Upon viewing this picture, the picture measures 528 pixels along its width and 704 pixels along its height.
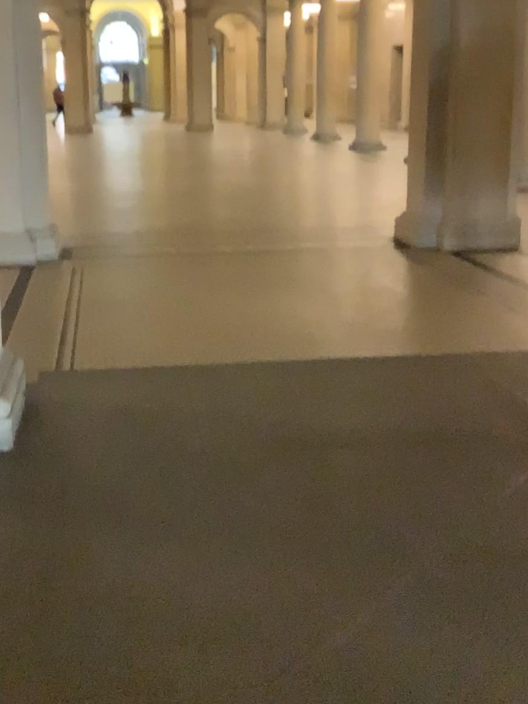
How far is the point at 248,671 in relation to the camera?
105 inches

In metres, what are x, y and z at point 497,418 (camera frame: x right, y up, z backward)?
(1.07, -0.30, -4.56)

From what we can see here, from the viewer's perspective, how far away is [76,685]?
2.58 metres

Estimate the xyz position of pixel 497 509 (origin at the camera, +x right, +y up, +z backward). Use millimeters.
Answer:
(847, -566, -3652)

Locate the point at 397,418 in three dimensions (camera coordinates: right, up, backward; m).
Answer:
(0.62, -0.30, -4.55)

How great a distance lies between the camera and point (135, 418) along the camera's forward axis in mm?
4519

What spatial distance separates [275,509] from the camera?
363 centimetres

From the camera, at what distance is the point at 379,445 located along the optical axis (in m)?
4.24

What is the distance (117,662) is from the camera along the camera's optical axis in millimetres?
2681

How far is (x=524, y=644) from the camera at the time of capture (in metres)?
2.80

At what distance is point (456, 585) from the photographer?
3.11 metres

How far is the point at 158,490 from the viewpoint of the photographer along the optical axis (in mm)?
3757
